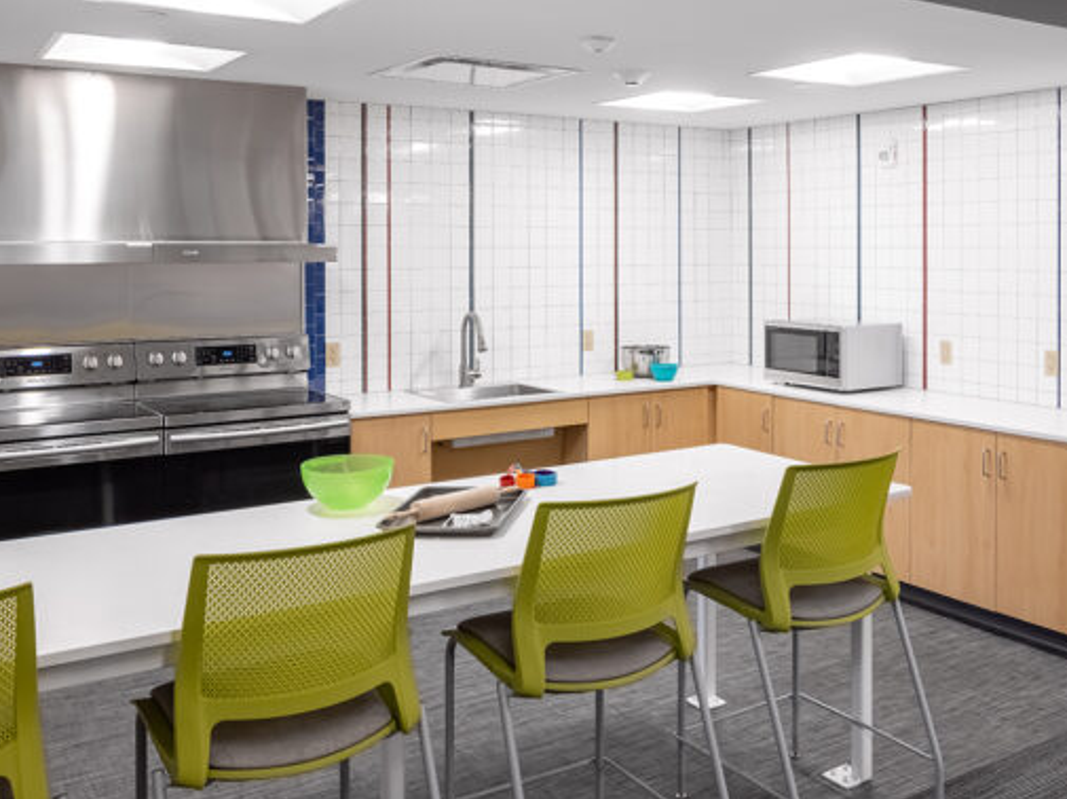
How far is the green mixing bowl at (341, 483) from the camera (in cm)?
301.8
